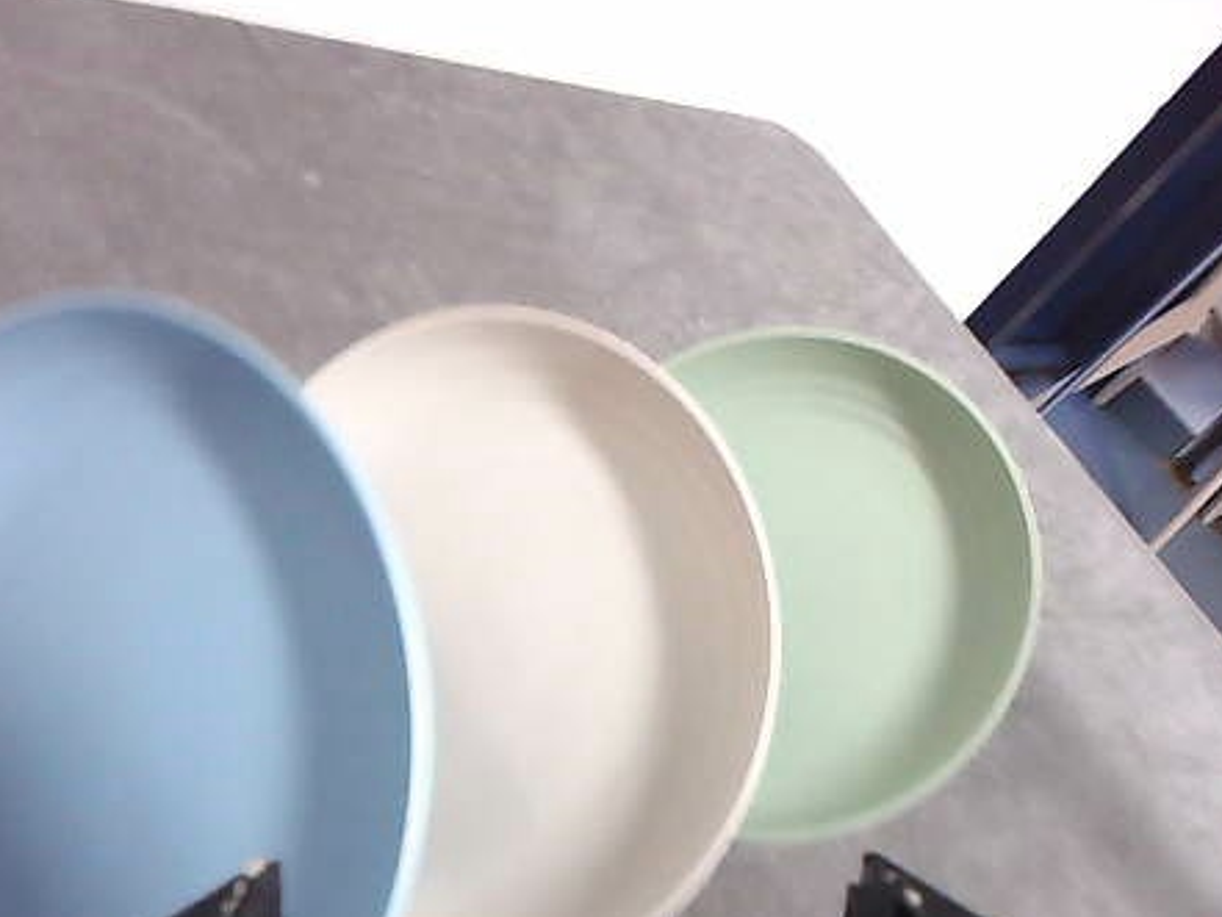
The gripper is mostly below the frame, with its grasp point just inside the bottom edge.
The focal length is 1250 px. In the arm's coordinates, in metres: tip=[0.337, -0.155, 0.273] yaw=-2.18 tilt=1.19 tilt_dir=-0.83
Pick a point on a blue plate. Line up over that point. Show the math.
Blue plate: at (81, 677)
Where the gripper would land: below the picture
Gap right in the picture ≈ -0.053 m
Gap up in the picture ≈ 0.140 m
Picture right, in the arm's axes = (cos(yaw), sin(yaw)) = (cos(-2.18), sin(-2.18)) = (-0.572, -0.820)
Picture up, in the arm's axes = (-sin(yaw), cos(yaw)) = (0.820, -0.572)
Move = gap right × picture right + gap up × picture up = -0.053 × (-0.572, -0.820) + 0.140 × (0.820, -0.572) = (0.145, -0.037) m
Goal = tip + move = (0.337, -0.155) + (0.145, -0.037) = (0.482, -0.192) m
Distance to move = √(0.145² + (-0.037)²) = 0.150 m
Lined up to begin with (within 0.02 m)? 0.150 ≥ 0.02, so no
